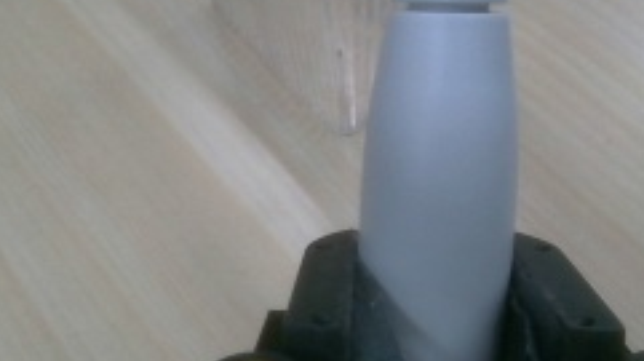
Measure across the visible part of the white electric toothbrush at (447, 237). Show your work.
Actual size ≈ 2.2 cm
Edges: (363, 234), (512, 241)
Apparent size = √((512 − 363)² + (241 − 234)²) = 149 px
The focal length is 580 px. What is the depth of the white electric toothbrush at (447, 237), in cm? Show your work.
Depth = focal length × actual size ÷ apparent size = 580 × 2.2 ÷ 149 = 8.6 cm
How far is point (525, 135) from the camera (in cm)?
24.1
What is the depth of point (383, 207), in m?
0.09
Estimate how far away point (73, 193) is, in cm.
22.8
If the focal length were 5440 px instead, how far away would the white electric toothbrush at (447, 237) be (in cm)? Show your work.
Depth = focal length × actual size ÷ apparent size = 5440 × 2.2 ÷ 149 = 80.3 cm
